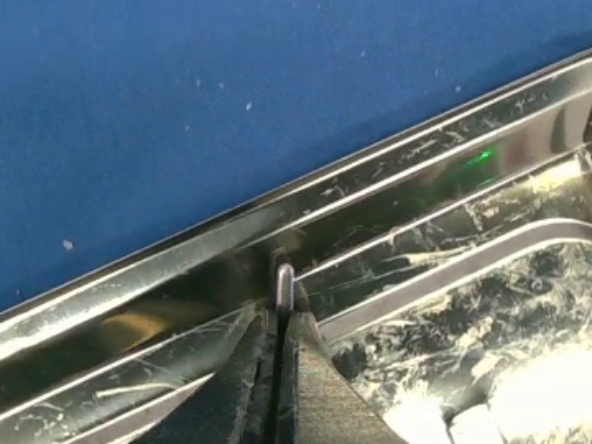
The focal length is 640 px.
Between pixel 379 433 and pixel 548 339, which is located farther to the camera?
pixel 548 339

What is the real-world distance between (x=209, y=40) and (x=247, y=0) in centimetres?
1.2

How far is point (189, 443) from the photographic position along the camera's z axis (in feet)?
0.254

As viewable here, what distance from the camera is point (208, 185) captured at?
0.479 ft

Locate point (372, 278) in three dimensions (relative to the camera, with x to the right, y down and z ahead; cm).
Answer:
(1.8, 1.3, 15.1)

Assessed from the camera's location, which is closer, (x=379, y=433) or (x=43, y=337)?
(x=379, y=433)

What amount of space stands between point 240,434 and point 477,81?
0.336 feet

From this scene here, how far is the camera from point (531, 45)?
0.484ft

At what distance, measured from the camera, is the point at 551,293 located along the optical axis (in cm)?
15.4

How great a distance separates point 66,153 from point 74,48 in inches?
0.91

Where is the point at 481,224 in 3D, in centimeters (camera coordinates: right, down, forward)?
(4.4, 0.1, 15.1)

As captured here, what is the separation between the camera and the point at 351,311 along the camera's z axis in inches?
5.97

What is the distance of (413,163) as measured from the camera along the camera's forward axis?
0.146 metres

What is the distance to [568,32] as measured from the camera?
0.148 metres

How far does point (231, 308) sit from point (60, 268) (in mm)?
39

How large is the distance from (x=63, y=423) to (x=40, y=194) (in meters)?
0.051

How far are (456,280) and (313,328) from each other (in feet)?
0.138

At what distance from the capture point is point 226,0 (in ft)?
0.467

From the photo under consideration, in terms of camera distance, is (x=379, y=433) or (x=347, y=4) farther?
(x=347, y=4)

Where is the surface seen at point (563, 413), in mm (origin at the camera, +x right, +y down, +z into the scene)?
(67, 48, 158)

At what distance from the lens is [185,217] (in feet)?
0.480
